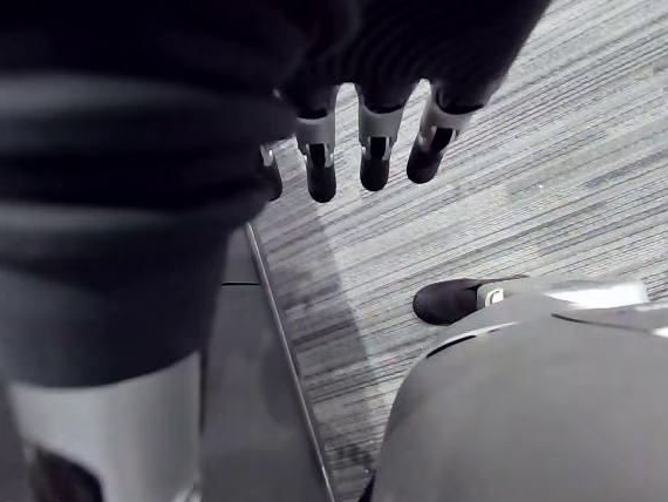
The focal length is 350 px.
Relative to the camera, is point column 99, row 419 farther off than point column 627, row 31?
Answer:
no
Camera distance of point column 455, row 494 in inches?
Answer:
about 3.0 inches
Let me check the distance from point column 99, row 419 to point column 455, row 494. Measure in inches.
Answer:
about 2.9 inches
